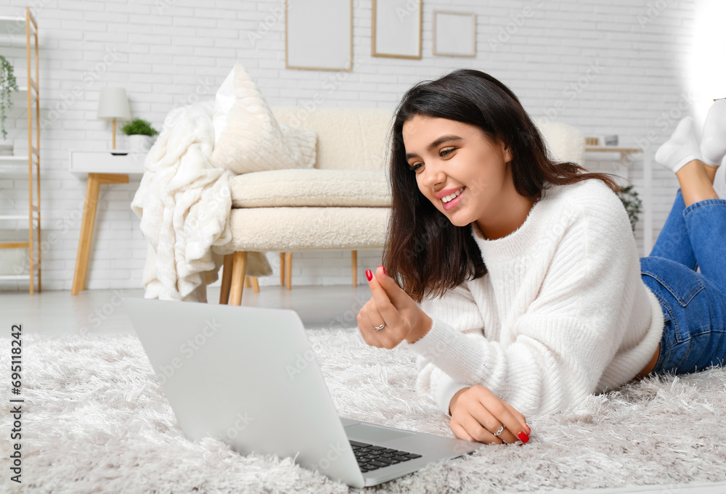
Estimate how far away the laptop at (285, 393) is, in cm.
65.6
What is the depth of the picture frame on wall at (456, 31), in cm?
432.8
